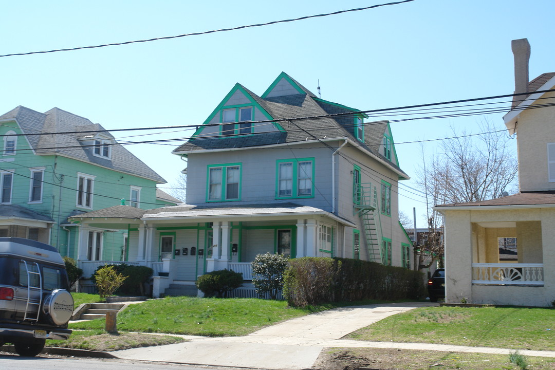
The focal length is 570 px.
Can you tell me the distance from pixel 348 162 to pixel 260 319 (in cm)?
1162

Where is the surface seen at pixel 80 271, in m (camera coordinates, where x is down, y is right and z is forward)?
(3.82, -8.66, 25.06)

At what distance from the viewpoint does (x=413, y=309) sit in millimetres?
17688

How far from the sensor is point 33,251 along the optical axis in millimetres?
12305

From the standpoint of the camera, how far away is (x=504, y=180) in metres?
35.7

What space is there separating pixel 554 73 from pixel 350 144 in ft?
28.8

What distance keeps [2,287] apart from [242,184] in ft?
52.1

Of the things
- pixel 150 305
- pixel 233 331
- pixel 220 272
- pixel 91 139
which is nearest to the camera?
pixel 233 331

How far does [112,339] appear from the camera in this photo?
44.3 ft

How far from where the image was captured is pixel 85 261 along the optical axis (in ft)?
84.0

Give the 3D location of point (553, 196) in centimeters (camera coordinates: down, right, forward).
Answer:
(38, 913, 1880)

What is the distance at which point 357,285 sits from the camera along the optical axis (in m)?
21.8

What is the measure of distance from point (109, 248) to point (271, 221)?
15189 millimetres

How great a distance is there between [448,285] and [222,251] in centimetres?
938

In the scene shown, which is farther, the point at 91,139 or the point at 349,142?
the point at 91,139

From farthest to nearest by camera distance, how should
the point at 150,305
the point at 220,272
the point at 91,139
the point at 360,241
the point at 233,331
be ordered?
1. the point at 91,139
2. the point at 360,241
3. the point at 220,272
4. the point at 150,305
5. the point at 233,331

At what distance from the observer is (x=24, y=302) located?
1154 cm

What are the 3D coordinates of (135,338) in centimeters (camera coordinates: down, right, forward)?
(372, -343, 1374)

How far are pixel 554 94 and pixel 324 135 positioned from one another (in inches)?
363

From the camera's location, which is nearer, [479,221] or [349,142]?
[479,221]

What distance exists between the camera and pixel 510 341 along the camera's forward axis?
1228 centimetres

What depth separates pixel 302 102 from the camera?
91.3 feet
